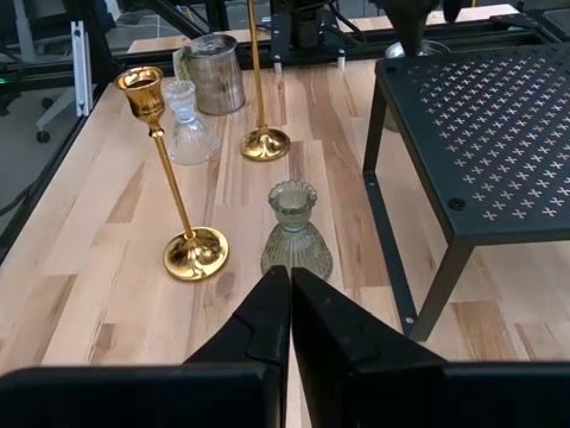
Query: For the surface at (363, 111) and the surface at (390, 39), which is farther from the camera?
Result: the surface at (390, 39)
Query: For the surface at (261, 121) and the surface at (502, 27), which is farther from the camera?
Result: the surface at (502, 27)
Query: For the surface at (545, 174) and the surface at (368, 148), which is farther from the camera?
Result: the surface at (368, 148)
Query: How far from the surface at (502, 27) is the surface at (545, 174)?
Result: 0.569 m
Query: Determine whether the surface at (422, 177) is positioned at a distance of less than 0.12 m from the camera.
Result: no
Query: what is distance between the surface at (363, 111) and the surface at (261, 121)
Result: 0.155 m
